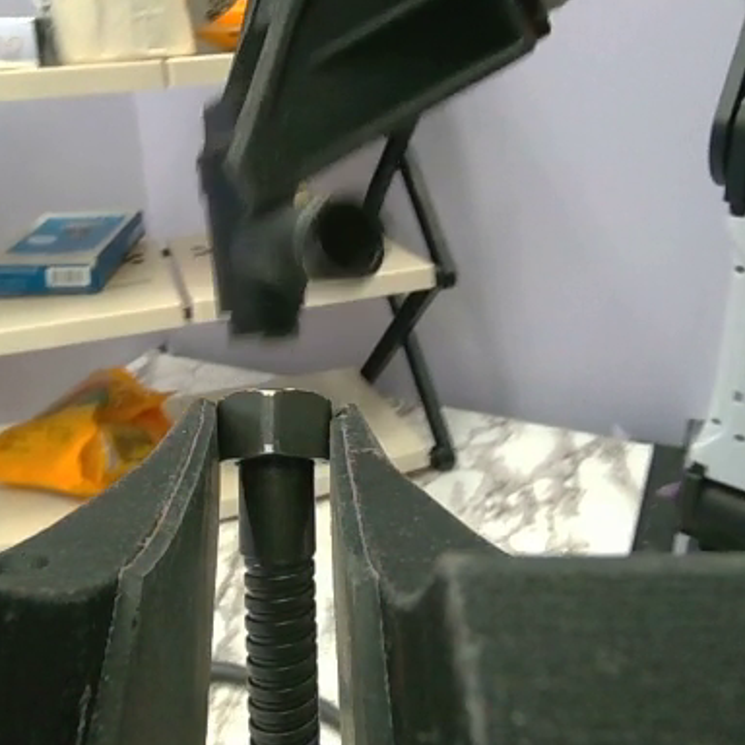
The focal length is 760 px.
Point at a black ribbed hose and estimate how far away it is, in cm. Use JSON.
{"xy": [278, 484], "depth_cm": 14.0}
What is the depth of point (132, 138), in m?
1.06
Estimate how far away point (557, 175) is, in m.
0.83
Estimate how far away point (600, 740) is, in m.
0.03
